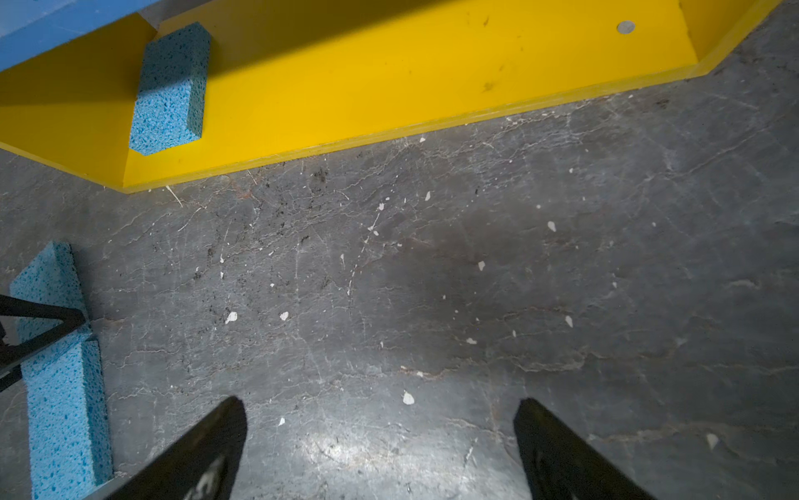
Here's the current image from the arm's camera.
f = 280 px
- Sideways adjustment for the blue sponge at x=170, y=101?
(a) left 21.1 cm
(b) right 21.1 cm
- a
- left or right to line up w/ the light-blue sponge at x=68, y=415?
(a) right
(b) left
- b
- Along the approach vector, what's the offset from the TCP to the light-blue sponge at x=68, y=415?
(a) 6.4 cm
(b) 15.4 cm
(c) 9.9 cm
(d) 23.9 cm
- c
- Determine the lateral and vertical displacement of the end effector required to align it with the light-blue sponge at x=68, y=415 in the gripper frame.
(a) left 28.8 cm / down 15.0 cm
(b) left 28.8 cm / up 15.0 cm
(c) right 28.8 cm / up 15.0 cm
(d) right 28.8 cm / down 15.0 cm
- a
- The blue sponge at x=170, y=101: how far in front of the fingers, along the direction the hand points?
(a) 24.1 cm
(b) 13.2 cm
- a
